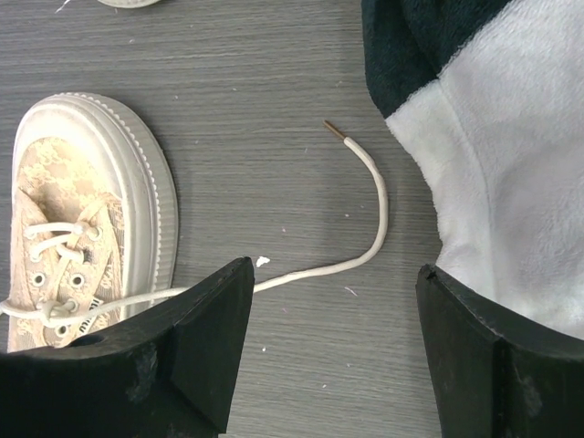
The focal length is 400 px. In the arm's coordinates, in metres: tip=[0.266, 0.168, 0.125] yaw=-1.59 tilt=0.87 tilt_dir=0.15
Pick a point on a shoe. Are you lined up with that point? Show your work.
Shoe: at (94, 198)
Spot straight below the gripper: (369, 247)
Error right in the picture ≈ -0.169 m
Error up in the picture ≈ 0.032 m
Picture right, in the arm's axes = (cos(yaw), sin(yaw)) = (cos(-1.59), sin(-1.59)) = (-0.019, -1.000)
Picture up, in the arm's axes = (-sin(yaw), cos(yaw)) = (1.000, -0.019)
Move = error right × picture right + error up × picture up = -0.169 × (-0.019, -1.000) + 0.032 × (1.000, -0.019) = (0.035, 0.168) m
New position = tip + move = (0.266, 0.168) + (0.035, 0.168) = (0.301, 0.336) m
Distance to move = √(0.035² + 0.168²) = 0.172 m
Lined up (within 0.02 m)? 0.172 ≥ 0.02, so no
